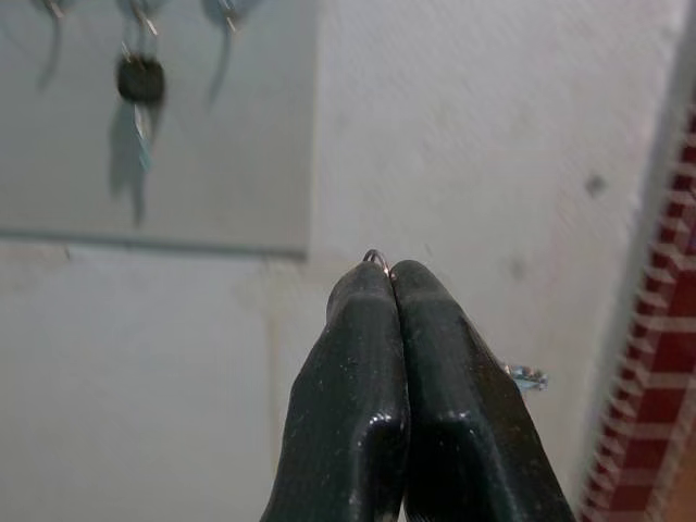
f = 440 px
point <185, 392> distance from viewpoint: 422 mm.
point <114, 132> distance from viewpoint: 341 mm.
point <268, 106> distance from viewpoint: 334 mm.
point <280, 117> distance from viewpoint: 337 mm.
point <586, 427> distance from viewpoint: 409 mm.
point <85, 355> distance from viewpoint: 411 mm.
